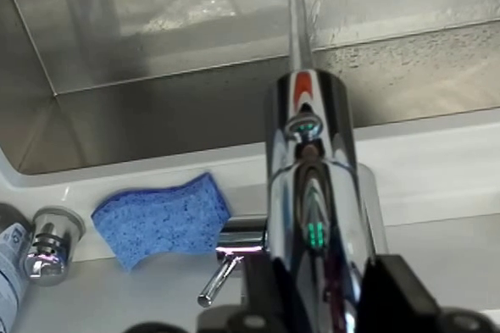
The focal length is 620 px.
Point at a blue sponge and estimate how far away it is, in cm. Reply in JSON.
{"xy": [167, 219], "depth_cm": 52.5}
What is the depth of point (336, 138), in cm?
19.5
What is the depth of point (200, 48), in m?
0.63
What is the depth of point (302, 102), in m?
0.20
